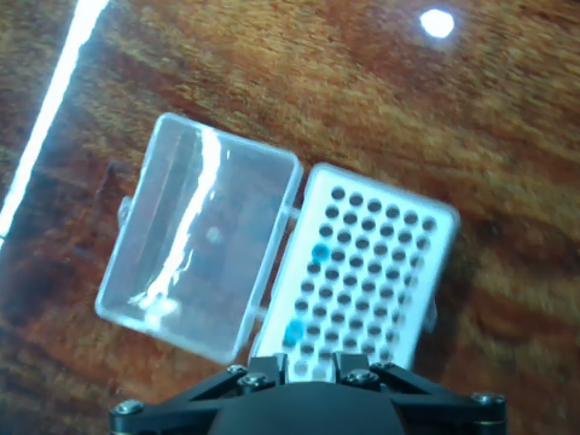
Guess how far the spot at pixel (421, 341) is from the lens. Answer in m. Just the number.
0.350
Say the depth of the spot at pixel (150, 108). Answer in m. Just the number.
0.355
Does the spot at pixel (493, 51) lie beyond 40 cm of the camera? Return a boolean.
False
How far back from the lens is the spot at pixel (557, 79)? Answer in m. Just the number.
0.344
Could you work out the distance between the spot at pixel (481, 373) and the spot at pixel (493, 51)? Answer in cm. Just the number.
20.8
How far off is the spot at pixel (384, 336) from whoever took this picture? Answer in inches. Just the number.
11.6
